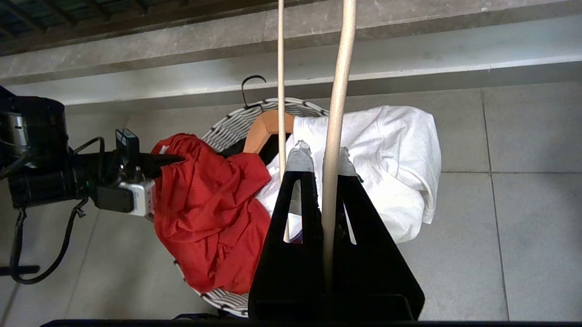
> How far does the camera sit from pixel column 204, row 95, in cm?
Around 100.4 cm.
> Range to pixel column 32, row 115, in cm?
Depth: 29.9 cm.
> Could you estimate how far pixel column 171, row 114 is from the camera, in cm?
Looks like 110.6 cm.
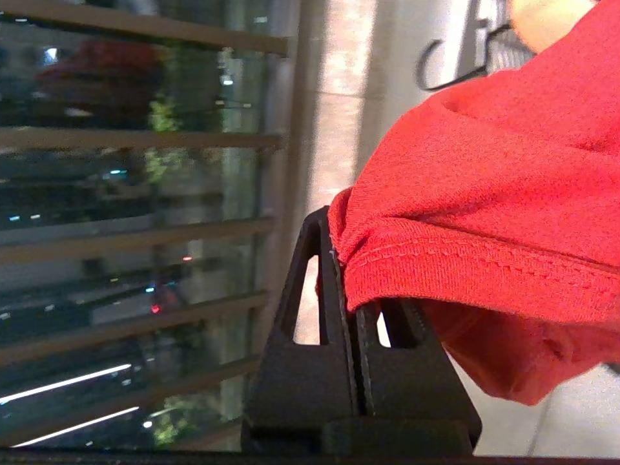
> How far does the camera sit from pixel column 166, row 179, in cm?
Around 55.1 cm.
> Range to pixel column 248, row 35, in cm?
Depth: 54.6 cm.
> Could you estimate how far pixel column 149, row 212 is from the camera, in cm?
Looks like 54.9 cm.
